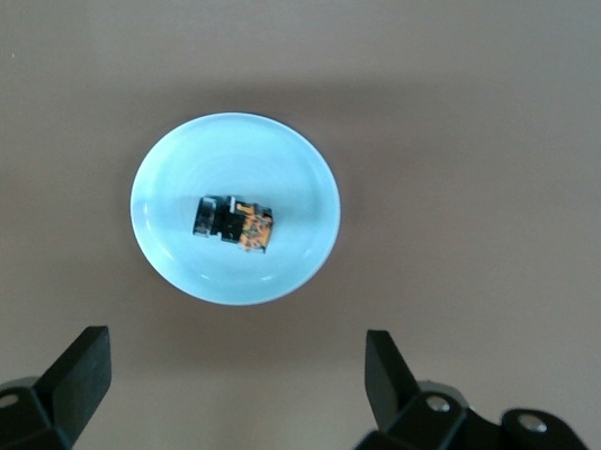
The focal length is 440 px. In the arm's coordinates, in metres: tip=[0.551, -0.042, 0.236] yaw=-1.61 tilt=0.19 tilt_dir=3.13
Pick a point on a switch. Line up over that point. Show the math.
Switch: at (235, 224)
Spot straight below the gripper: (254, 170)
Gap right in the image: about -0.016 m
Gap up in the image: about -0.040 m
Image right, in the arm's axes = (cos(yaw), sin(yaw)) = (cos(-1.61), sin(-1.61)) = (-0.039, -0.999)
Image up, in the arm's axes = (-sin(yaw), cos(yaw)) = (0.999, -0.039)
Move = gap right * image right + gap up * image up = -0.016 * (-0.039, -0.999) + (-0.040) * (0.999, -0.039) = (-0.039, 0.018) m
Target = tip + move = (0.551, -0.042) + (-0.039, 0.018) = (0.512, -0.024) m
Distance to move = sqrt((-0.039)^2 + 0.018^2) = 0.043 m
Lined up already (within 0.02 m)? 0.043 >= 0.02, so no
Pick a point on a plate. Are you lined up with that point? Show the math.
Plate: at (172, 174)
Spot straight below the gripper: (254, 170)
Gap right in the image: about -0.073 m
Gap up in the image: about -0.003 m
Image right, in the arm's axes = (cos(yaw), sin(yaw)) = (cos(-1.61), sin(-1.61)) = (-0.039, -0.999)
Image up, in the arm's axes = (-sin(yaw), cos(yaw)) = (0.999, -0.039)
Move = gap right * image right + gap up * image up = -0.073 * (-0.039, -0.999) + (-0.003) * (0.999, -0.039) = (0.000, 0.073) m
Target = tip + move = (0.551, -0.042) + (0.000, 0.073) = (0.551, 0.031) m
Distance to move = sqrt(0.000^2 + 0.073^2) = 0.073 m
Lined up (within 0.02 m)? 0.073 >= 0.02, so no
